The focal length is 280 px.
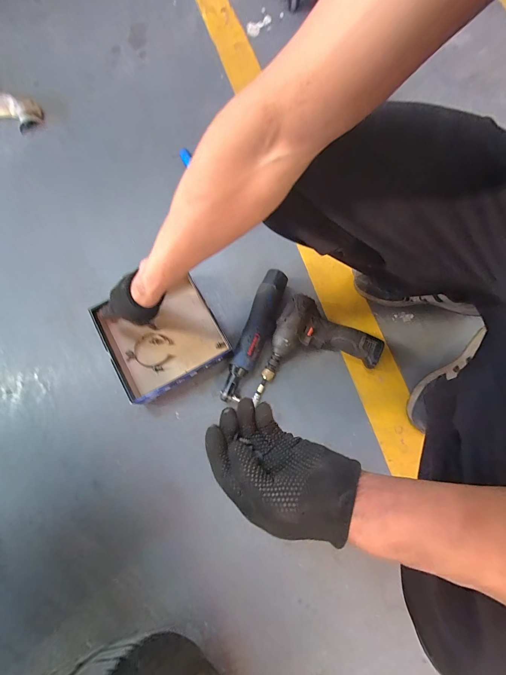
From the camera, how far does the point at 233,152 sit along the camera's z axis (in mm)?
263

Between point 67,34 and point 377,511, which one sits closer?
point 377,511

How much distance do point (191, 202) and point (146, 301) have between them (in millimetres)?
175

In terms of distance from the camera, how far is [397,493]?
0.22 meters

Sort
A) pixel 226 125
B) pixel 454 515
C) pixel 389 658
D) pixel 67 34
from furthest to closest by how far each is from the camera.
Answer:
pixel 67 34 > pixel 389 658 > pixel 226 125 > pixel 454 515

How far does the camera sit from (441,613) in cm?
23.2

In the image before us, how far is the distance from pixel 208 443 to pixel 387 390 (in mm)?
427

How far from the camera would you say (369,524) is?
212 millimetres

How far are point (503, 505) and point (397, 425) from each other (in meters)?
0.35

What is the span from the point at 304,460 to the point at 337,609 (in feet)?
1.34

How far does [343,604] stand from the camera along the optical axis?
469 mm

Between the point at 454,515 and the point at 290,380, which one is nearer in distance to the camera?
the point at 454,515

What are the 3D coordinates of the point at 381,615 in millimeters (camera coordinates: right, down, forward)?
(210, 455, 461)

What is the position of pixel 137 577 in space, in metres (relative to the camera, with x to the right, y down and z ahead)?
(-0.198, 0.413, 0.486)

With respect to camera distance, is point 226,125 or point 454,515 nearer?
point 454,515

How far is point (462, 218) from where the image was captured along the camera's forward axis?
311mm

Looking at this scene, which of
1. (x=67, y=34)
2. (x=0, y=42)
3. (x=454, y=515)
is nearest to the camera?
(x=454, y=515)

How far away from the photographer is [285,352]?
1.772ft

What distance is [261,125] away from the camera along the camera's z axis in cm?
24.5

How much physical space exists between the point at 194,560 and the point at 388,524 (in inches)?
16.95

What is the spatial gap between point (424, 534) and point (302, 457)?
0.335 feet

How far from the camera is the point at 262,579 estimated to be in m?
0.49

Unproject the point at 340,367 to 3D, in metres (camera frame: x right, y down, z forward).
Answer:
(0.179, 0.061, 0.577)
